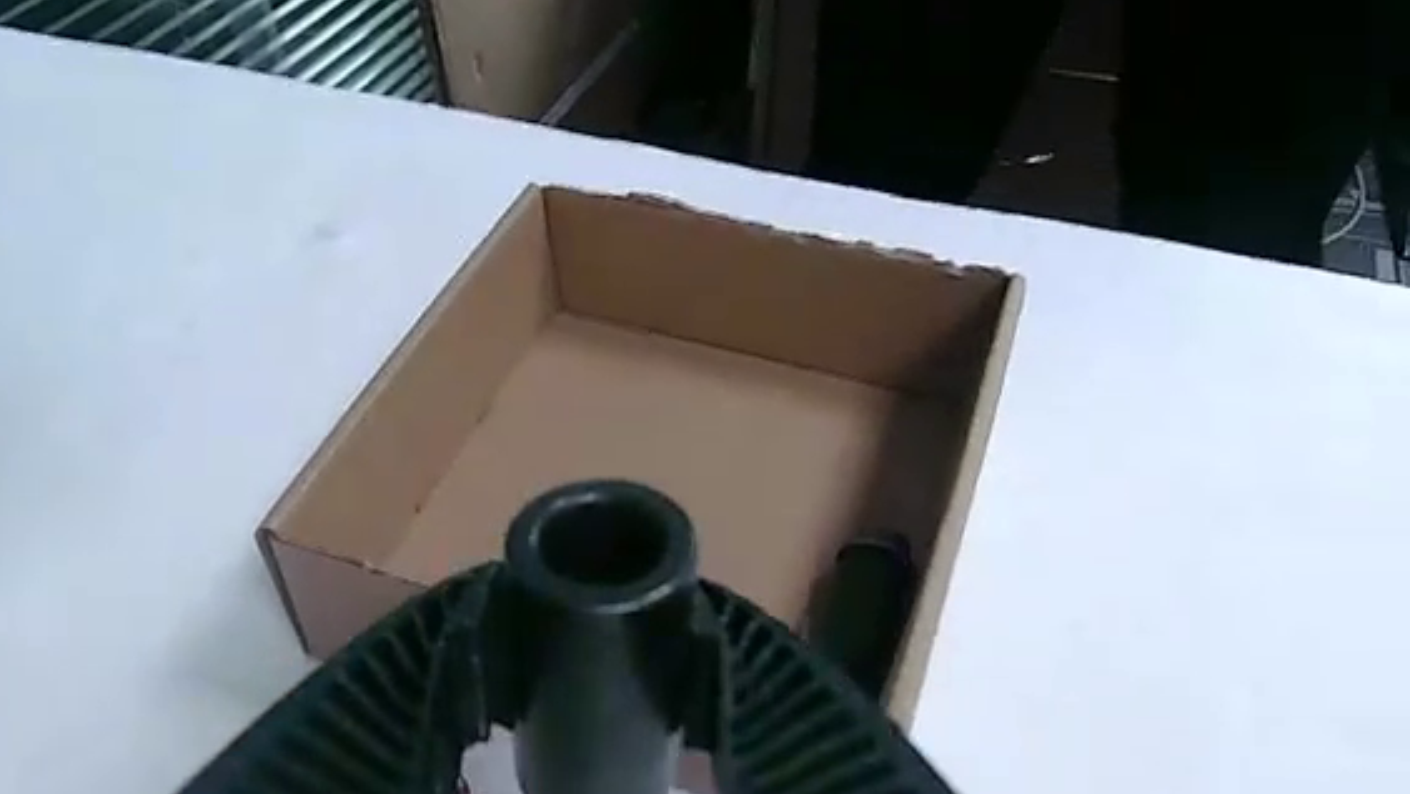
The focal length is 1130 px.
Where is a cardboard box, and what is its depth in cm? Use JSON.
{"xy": [800, 384], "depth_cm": 35.6}
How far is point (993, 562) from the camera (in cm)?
30.3
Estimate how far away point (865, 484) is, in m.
0.325
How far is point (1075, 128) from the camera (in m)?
1.618
